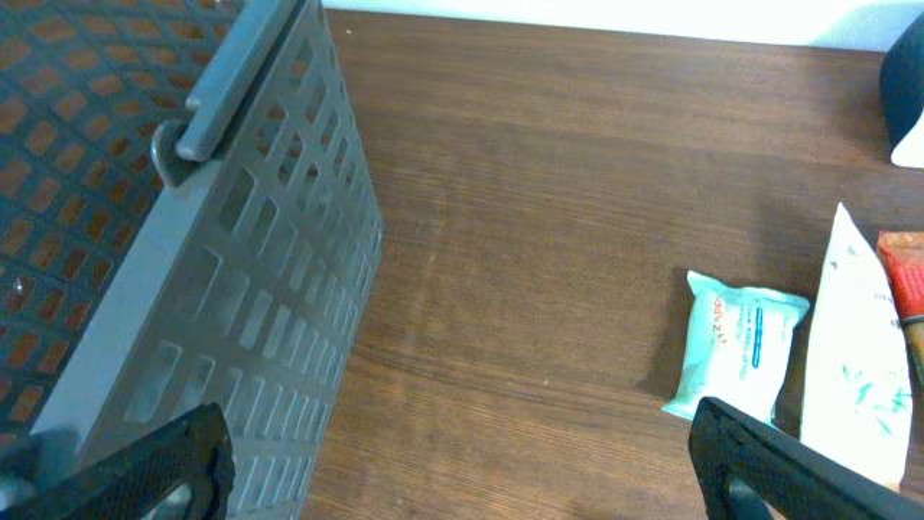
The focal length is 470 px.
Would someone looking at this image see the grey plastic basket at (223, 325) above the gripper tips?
yes
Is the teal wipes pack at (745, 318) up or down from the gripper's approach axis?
down
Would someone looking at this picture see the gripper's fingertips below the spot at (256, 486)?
no
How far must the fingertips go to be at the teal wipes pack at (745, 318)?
0.320 m
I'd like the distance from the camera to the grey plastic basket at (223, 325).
0.178 m
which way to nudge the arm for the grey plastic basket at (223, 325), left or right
left
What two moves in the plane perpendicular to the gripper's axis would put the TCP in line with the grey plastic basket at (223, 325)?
0.091 m to the left; 0.028 m down
